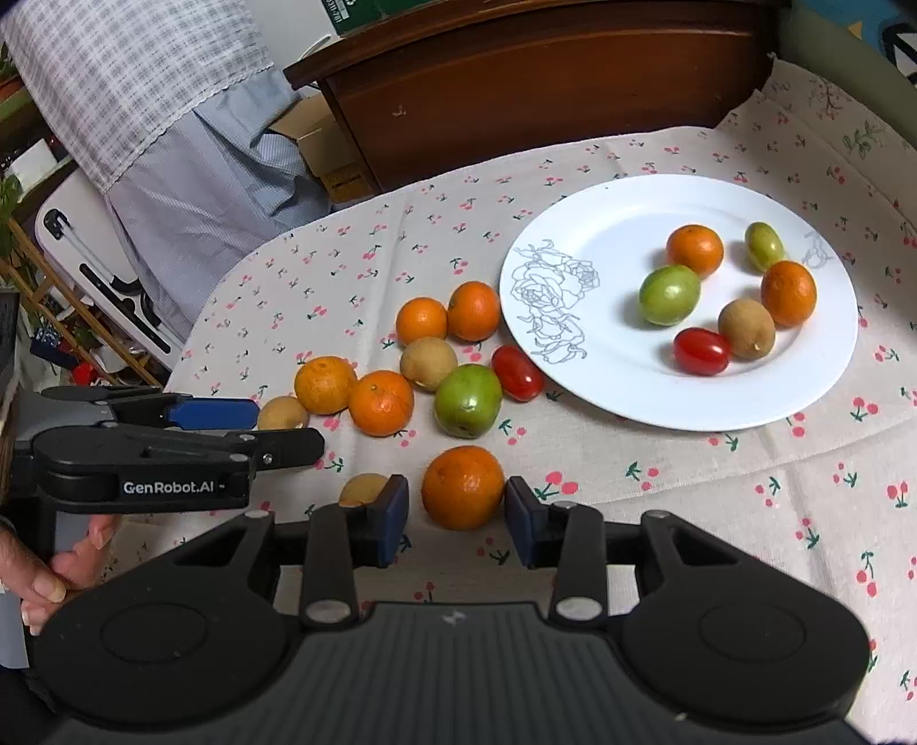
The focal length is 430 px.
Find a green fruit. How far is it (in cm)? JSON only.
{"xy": [466, 404], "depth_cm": 17.9}
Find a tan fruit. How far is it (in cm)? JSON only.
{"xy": [746, 324], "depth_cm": 14.8}
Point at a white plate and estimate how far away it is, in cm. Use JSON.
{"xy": [574, 273], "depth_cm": 23.0}
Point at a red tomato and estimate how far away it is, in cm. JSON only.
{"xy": [520, 379], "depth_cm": 18.8}
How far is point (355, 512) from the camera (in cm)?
9.9
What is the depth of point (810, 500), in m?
0.118
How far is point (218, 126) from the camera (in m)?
0.452
